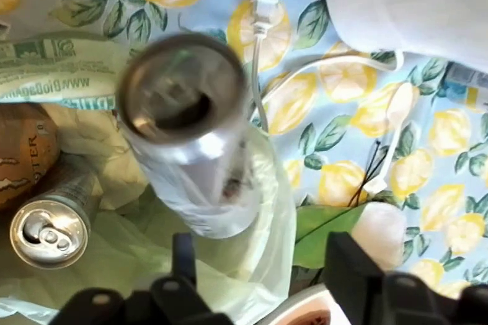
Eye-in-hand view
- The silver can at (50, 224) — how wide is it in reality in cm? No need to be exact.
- Close to 5 cm.
